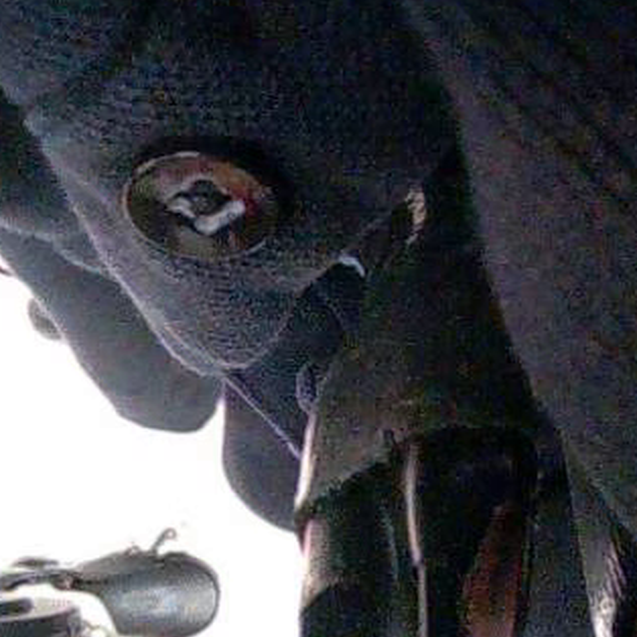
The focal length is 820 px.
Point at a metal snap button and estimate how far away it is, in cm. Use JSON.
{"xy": [195, 203], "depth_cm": 6.5}
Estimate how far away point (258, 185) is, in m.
0.066
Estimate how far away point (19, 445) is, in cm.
63.3
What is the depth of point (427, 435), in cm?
5.7
